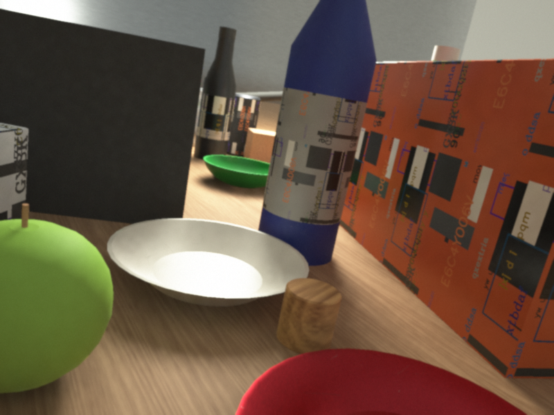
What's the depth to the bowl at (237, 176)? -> approx. 62.7 cm
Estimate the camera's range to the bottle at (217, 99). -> approx. 79.1 cm
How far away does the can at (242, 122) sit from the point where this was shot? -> approx. 90.2 cm
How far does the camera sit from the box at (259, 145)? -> approx. 85.7 cm
